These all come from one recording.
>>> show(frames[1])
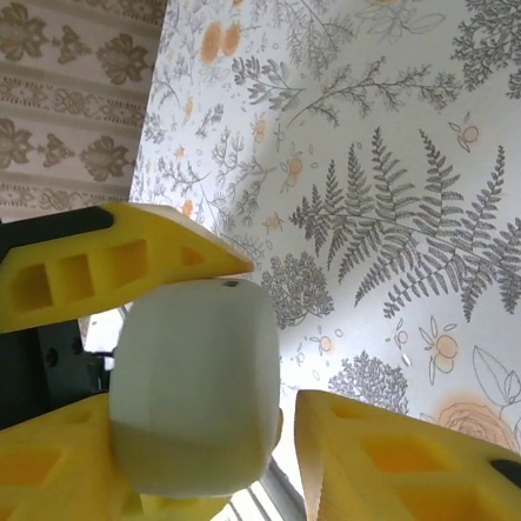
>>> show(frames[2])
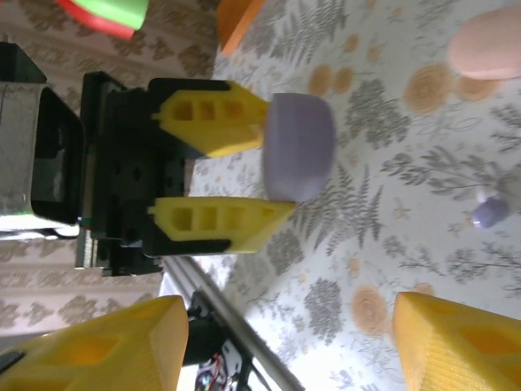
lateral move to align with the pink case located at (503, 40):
Right: 13.4 centimeters
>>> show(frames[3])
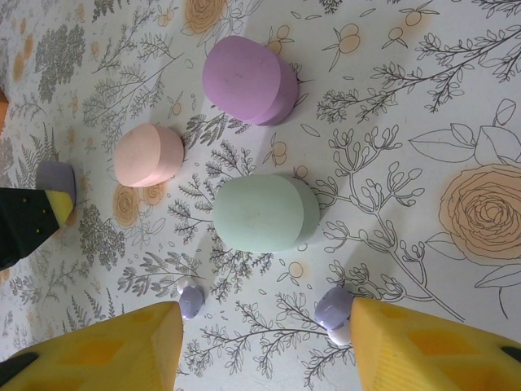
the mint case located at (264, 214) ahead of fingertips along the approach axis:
7.0 centimeters
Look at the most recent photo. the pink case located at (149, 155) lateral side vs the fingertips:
Left
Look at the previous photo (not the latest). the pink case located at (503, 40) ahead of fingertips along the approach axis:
15.7 centimeters
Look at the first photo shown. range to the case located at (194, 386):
7.8 centimeters
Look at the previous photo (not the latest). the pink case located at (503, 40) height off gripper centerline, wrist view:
Up: 5.9 centimeters
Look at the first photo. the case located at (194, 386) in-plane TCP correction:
Left: 0.4 centimeters, then up: 1.6 centimeters
